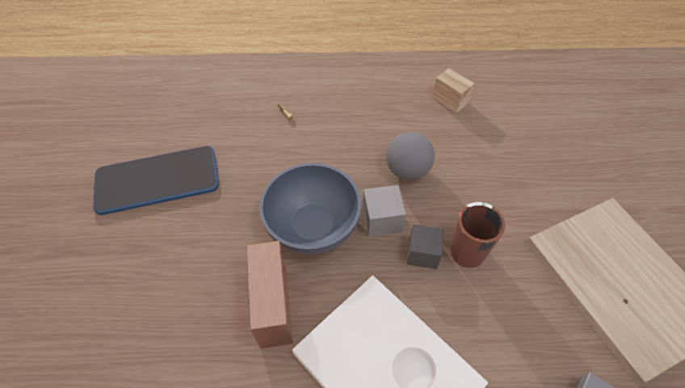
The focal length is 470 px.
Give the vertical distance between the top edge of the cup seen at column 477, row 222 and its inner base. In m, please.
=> around 0.062 meters
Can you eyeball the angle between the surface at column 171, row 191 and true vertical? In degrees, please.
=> around 89 degrees
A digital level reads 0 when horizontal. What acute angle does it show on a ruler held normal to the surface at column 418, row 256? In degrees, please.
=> around 1 degree
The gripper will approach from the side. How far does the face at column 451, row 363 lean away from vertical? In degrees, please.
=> around 90 degrees
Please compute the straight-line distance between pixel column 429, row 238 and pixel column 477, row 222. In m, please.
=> around 0.056 meters
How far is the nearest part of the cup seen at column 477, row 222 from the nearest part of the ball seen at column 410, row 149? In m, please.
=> around 0.075 meters
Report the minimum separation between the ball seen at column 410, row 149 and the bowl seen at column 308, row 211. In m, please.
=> around 0.053 meters
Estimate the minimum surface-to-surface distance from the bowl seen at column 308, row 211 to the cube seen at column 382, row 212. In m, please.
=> around 0.005 meters
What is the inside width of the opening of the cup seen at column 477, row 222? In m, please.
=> around 0.040 meters
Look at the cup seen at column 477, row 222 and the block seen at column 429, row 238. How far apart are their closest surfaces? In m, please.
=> around 0.011 meters
